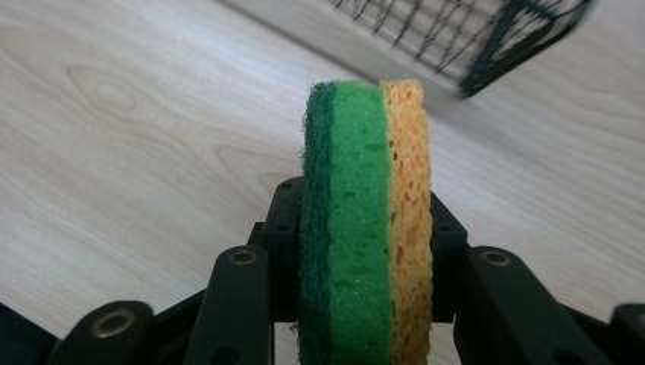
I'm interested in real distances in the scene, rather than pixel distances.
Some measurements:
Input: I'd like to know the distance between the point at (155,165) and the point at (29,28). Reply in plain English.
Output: In the real scene, the point at (155,165) and the point at (29,28) are separated by 11.0 centimetres, point to point.
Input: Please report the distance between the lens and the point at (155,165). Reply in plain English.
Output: In this image, the depth of the point at (155,165) is roughly 18.4 centimetres.
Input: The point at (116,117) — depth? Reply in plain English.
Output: The estimated depth of the point at (116,117) from the camera is 18.6 centimetres.
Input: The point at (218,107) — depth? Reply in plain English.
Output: The camera sees the point at (218,107) at a depth of 18.4 centimetres.
